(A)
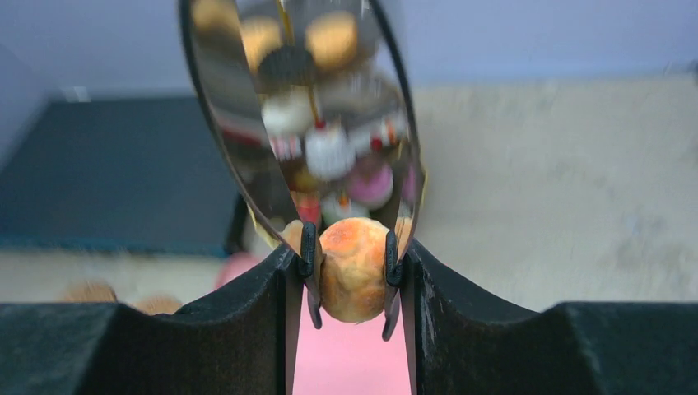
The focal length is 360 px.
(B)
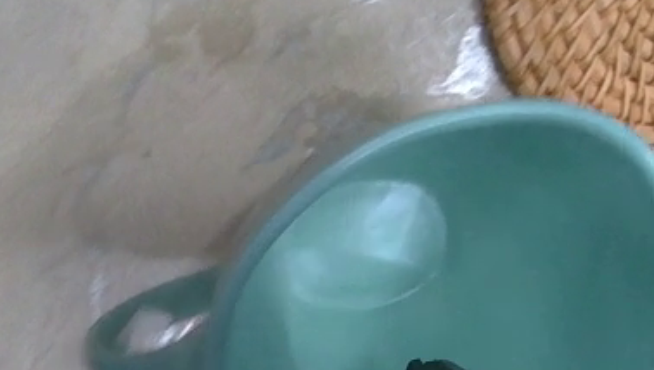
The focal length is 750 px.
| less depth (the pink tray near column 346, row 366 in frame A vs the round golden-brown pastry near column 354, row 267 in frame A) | round golden-brown pastry |
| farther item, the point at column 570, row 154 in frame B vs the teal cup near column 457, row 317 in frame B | teal cup near column 457, row 317 in frame B |
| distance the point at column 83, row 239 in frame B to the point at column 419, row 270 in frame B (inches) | 3.4 |
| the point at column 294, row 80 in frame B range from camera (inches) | 7.0 |
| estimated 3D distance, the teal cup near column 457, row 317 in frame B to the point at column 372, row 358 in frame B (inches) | 0.9 |
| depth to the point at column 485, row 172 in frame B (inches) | 6.6 |
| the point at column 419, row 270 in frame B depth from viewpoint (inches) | 7.8 |
